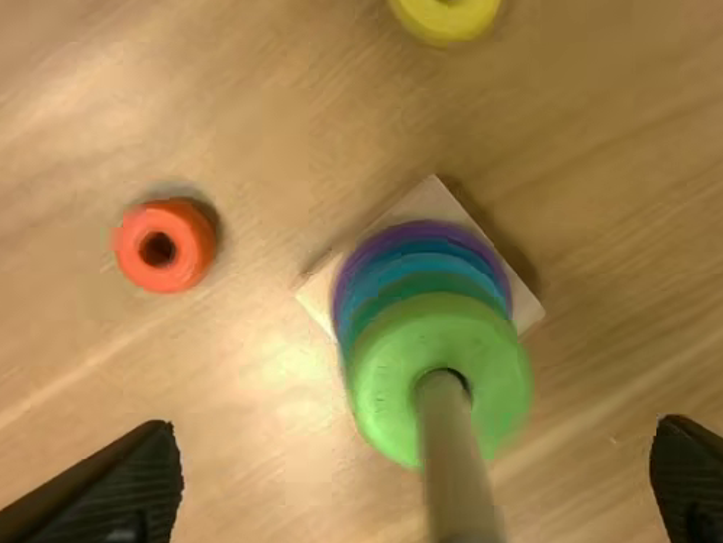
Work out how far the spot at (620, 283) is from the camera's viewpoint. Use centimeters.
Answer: 27.0 cm
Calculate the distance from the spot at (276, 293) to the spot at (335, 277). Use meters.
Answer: 0.039 m
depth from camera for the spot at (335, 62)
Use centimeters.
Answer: 25.5 cm
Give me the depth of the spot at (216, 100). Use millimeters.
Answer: 262 mm
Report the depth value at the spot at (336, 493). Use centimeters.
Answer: 30.3 cm
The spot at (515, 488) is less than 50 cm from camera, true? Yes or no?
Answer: yes
